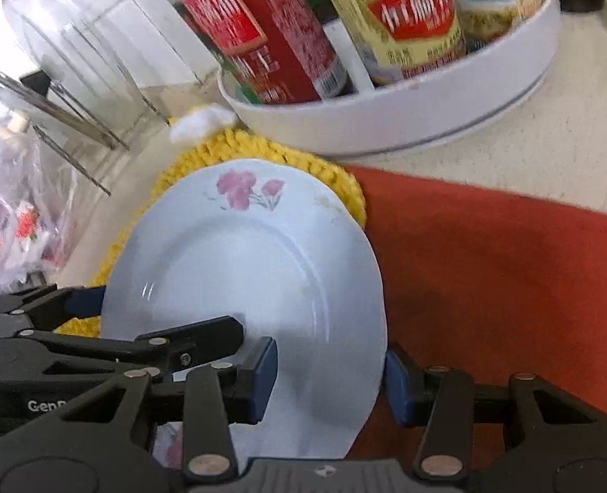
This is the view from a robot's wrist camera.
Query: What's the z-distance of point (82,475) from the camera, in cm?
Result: Roughly 4.8 cm.
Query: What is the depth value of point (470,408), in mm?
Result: Roughly 72 mm.
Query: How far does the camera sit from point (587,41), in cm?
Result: Roughly 21.8 cm.
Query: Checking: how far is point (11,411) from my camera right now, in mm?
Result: Roughly 94 mm.
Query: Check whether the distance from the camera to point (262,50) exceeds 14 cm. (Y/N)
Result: Y.
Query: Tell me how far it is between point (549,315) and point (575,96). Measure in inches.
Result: Roughly 6.2 in.
